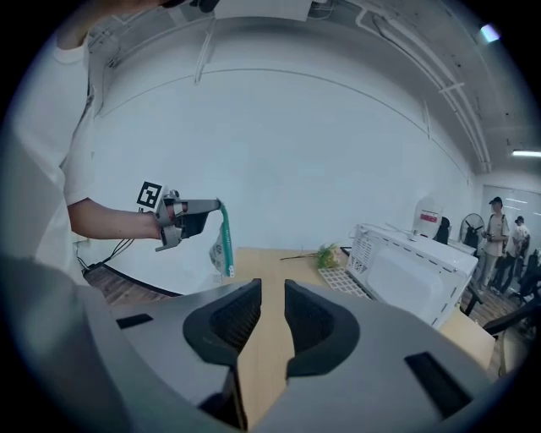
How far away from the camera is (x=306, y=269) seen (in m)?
0.613

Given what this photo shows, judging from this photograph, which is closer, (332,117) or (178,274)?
(332,117)

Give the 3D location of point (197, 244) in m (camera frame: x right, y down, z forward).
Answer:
(-0.619, 0.227, 0.943)

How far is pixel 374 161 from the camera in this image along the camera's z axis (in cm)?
85.9

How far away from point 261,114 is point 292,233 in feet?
2.968

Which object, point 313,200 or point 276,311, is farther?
point 313,200

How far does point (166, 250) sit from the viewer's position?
94.4 cm

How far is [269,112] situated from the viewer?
763 millimetres

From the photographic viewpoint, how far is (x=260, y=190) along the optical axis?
2.856 feet

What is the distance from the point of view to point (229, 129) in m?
0.776

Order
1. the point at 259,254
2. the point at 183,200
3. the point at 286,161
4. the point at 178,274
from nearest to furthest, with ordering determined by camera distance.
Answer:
the point at 183,200
the point at 259,254
the point at 286,161
the point at 178,274

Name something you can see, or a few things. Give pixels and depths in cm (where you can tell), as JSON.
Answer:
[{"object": "sprig", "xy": [327, 254], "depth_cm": 61.9}, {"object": "pouch", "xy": [222, 248]}, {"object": "rack", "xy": [345, 278], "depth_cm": 52.3}, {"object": "microwave", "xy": [413, 265]}]

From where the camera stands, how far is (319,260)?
2.039 feet

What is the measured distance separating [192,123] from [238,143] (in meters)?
0.429

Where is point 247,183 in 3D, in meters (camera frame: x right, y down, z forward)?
(-0.178, -0.235, 0.856)

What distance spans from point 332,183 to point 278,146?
47.7cm

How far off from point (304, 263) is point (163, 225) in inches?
25.72

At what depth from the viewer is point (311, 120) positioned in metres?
0.786
